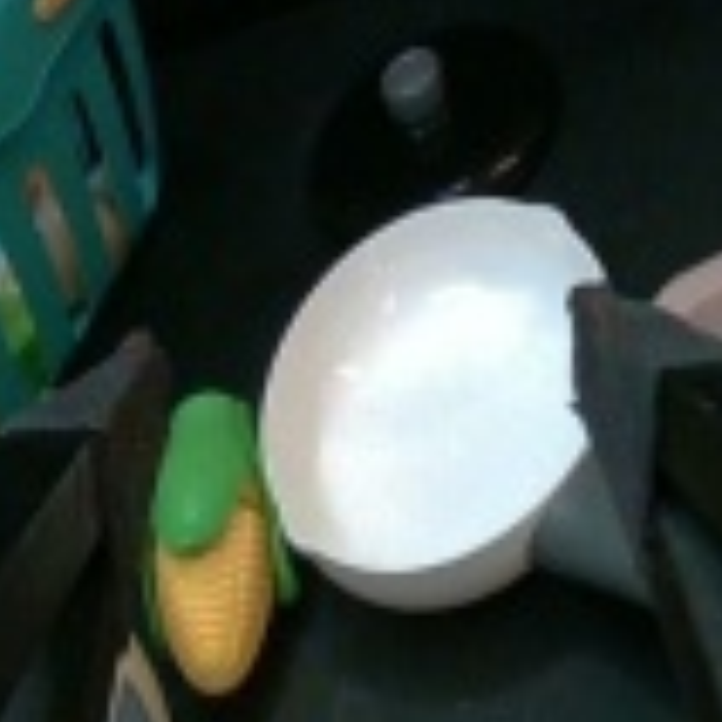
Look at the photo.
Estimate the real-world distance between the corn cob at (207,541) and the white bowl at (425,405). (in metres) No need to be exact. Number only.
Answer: 0.08
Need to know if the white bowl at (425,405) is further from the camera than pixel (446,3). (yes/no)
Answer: no
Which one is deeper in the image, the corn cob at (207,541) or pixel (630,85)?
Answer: pixel (630,85)
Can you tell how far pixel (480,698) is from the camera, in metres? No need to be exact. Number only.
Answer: 0.30
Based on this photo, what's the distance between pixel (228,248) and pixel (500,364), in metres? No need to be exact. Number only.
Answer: 0.16
